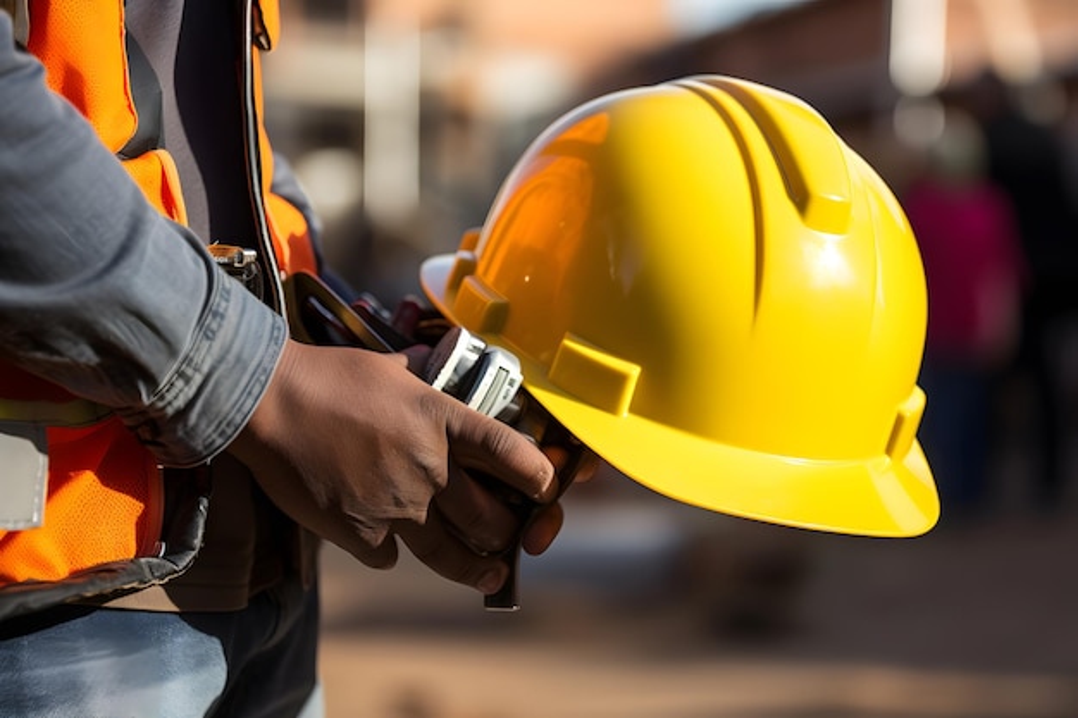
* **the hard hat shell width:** 19.7 centimeters.
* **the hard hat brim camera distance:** 98.5 centimeters.
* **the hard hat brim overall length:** 28.0 centimeters.
